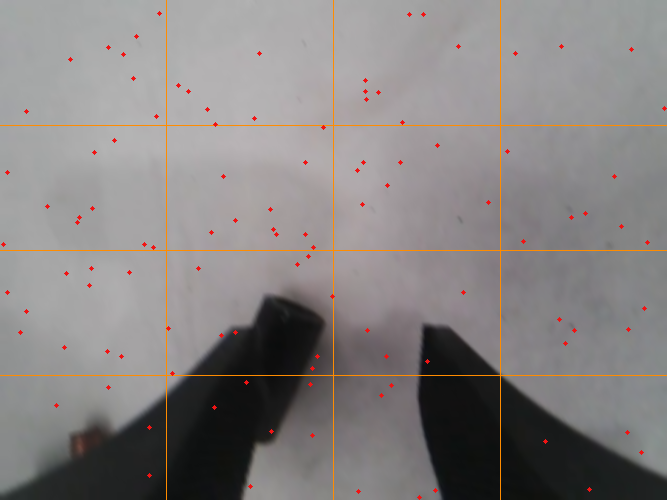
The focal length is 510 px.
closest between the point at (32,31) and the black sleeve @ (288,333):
The black sleeve @ (288,333).
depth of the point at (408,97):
145 millimeters.
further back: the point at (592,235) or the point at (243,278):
The point at (243,278).
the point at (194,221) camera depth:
157 millimeters.
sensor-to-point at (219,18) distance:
163 millimeters.
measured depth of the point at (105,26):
173 millimeters.
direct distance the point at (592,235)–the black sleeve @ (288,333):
80 millimeters.
